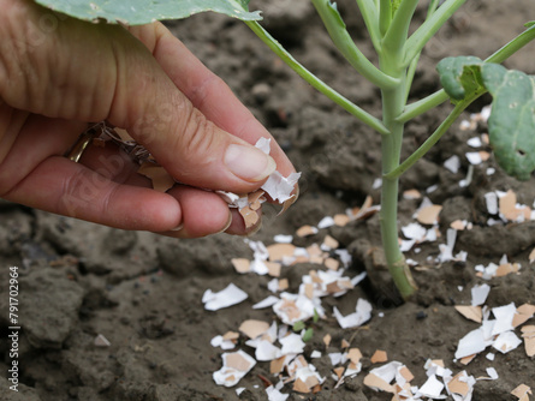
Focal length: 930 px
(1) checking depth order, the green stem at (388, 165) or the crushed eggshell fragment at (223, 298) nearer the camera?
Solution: The green stem
